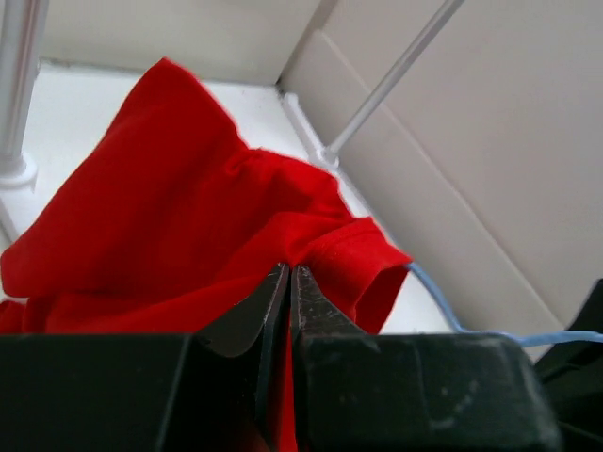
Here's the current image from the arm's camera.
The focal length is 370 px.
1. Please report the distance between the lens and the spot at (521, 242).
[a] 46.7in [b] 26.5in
[b] 26.5in
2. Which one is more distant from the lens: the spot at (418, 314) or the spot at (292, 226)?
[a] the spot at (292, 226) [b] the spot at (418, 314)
[b] the spot at (418, 314)
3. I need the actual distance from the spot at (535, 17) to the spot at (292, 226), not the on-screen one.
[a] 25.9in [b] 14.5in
[a] 25.9in
